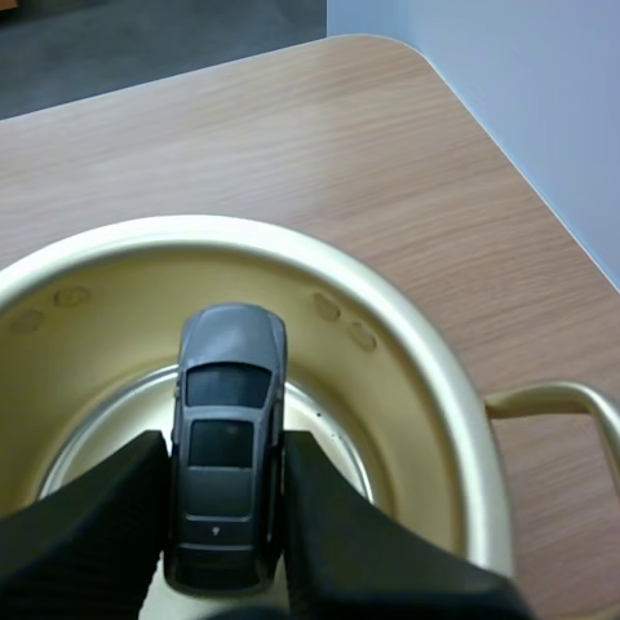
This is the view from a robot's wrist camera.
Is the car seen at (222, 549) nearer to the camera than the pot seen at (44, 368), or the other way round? The car, I think.
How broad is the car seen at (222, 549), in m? Maybe 0.023 m.
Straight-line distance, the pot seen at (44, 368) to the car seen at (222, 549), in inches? roughly 3.9 in
